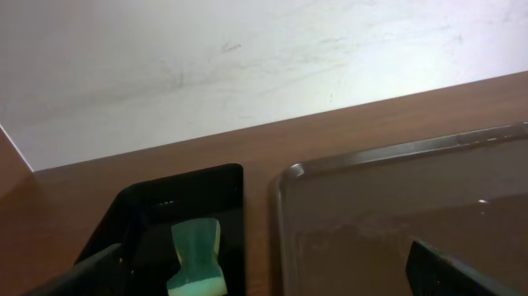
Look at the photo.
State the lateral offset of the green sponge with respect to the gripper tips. 6.8 centimeters to the left.
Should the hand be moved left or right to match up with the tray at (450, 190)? Right.
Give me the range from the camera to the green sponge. 26.1 centimeters.
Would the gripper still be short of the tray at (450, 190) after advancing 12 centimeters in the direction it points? Yep.
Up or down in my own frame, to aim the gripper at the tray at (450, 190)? Down.
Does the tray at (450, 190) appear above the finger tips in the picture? Yep.
